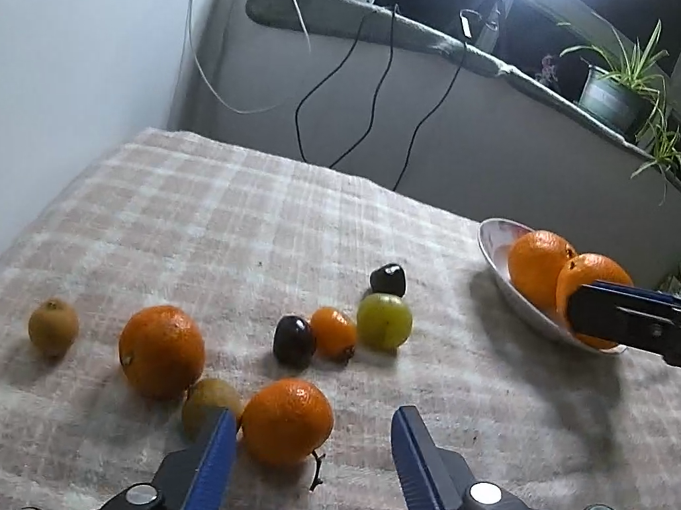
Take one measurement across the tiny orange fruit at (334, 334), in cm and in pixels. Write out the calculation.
Physical size: about 3.1 cm
Opposite edges: (328, 306), (341, 361)
Apparent size = sqrt((341 - 328)^2 + (361 - 306)^2) = 57 px
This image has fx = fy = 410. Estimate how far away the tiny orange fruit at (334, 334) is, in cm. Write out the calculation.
Depth = focal length * physical size / apparent size = 410 * 3.1 / 57 = 22.3 cm
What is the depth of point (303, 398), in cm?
15.3
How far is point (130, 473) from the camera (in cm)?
13.9
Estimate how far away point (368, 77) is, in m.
0.556
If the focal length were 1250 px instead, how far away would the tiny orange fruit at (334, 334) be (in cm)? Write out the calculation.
Depth = focal length * physical size / apparent size = 1250 * 3.1 / 57 = 68.0 cm
